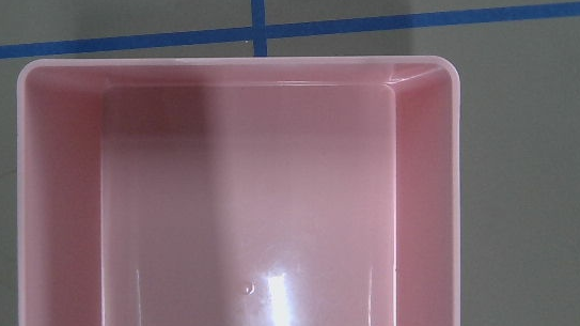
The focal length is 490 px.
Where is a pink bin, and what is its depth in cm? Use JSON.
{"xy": [222, 211], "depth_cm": 37.0}
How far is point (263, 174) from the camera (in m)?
0.37
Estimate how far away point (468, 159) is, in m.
0.36
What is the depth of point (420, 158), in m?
0.31
